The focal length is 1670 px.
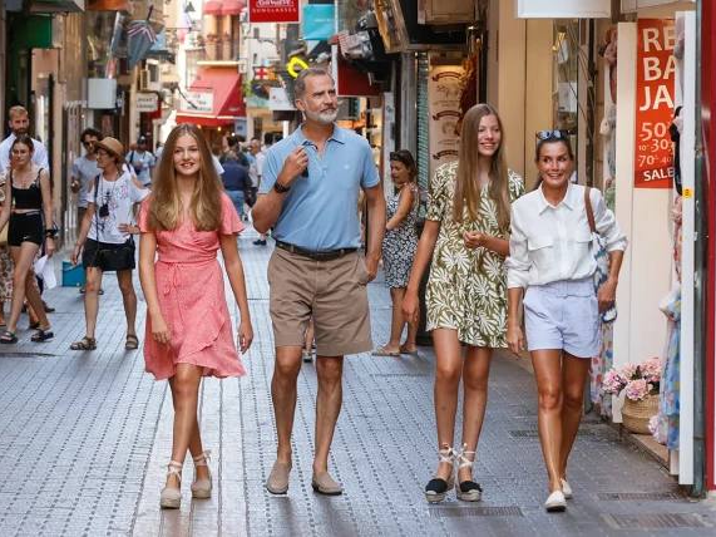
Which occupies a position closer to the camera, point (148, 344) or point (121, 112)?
point (148, 344)

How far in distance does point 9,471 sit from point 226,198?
194 centimetres

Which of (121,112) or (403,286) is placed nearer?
(403,286)

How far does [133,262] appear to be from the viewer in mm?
14718

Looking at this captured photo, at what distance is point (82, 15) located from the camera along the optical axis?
36857 millimetres

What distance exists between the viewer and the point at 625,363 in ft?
33.6

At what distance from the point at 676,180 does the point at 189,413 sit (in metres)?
2.78

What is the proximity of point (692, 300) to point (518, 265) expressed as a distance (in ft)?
2.92

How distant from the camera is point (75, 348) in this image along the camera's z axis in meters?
14.5

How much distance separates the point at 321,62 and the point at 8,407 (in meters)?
26.3

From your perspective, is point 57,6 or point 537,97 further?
point 57,6

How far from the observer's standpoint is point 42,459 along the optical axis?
922 centimetres

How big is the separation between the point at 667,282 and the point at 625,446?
1122 millimetres

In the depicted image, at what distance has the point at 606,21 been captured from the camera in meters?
10.8

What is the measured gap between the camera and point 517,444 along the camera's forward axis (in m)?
9.81

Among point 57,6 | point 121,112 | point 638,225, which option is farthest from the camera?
point 121,112

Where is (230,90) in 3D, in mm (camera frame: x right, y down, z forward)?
(-5982, -8298, 78045)

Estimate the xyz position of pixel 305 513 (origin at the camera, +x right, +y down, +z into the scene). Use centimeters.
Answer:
(-25, 116, 789)

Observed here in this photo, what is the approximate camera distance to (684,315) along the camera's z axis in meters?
8.16

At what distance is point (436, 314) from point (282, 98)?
128ft

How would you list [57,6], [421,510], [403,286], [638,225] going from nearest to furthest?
[421,510] → [638,225] → [403,286] → [57,6]

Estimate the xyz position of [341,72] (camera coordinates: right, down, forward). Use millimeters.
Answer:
(-298, -3583, 30456)

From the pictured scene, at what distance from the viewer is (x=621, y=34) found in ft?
32.5
